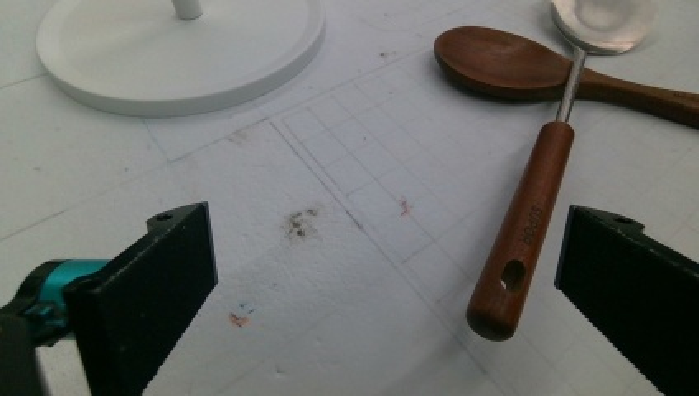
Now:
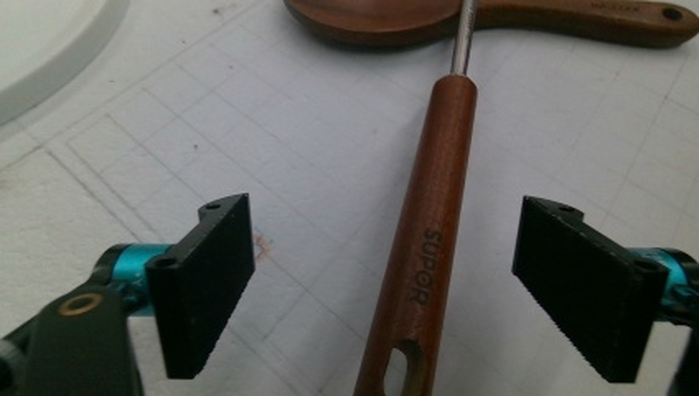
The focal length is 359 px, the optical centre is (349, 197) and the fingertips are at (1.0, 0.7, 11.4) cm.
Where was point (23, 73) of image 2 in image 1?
[264, 73]
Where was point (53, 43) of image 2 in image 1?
[281, 59]
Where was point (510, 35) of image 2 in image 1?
[602, 107]
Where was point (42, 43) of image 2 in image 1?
[274, 58]
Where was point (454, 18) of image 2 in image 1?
[560, 87]
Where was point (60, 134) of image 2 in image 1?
[278, 114]
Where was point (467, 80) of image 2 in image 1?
[568, 126]
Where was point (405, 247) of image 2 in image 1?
[517, 213]
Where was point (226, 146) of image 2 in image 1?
[385, 142]
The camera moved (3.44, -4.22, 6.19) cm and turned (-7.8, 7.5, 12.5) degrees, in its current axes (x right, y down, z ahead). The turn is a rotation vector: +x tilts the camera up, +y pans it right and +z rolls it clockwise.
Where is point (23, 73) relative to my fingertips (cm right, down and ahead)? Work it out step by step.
In image 1: (264, 73)
Lens distortion: small
Corrected for the turn = (264, 73) rotated by (7.8, -7.5, -12.5) degrees = (173, 38)
Disparity in x = 173 - 23 = 150 px
Pixels from centre = 173 - 349 = -176 px
Depth = (focal length × move right - pixels from centre × move ahead) / disparity = (359 × 3.44 - (-176) × 6.19) / 150 = (1234.96 - (-1089.44)) / 150 = 2324.4 / 150 = 15.5 cm
Right of the camera = (x - centre x) × depth / focal length = (23 - 349) × 15.5 / 359 = -14.1 cm
Down from the camera = (y - centre y) × depth / focal length = (73 - 197) × 15.5 / 359 = -5.4 cm
Offset = (right, down, depth) - fingertips = (-14.1, -5.4, 15.5) - (1.0, 0.7, 11.4) = (-15.1, -6.1, 4.1) cm
Is that point where the fingertips would close? no
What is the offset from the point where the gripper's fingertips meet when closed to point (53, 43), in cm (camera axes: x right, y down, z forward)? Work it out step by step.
In image 1: (281, 59)
Lens distortion: small
Corrected for the turn = (281, 59) rotated by (7.8, -7.5, -12.5) degrees = (188, 18)
Disparity in x = 188 - 53 = 135 px
Pixels from centre = 188 - 349 = -161 px
Depth = (focal length × move right - pixels from centre × move ahead) / disparity = (359 × 3.44 - (-161) × 6.19) / 135 = (1234.96 - (-996.59)) / 135 = 2231.55 / 135 = 16.5 cm
Right of the camera ≈ -13.8 cm
Down from the camera ≈ -7.2 cm
Offset = (right, down, depth) - fingertips = (-13.8, -7.2, 16.5) - (1.0, 0.7, 11.4) = (-14.8, -7.9, 5.1) cm
Is that point where the fingertips would close? no
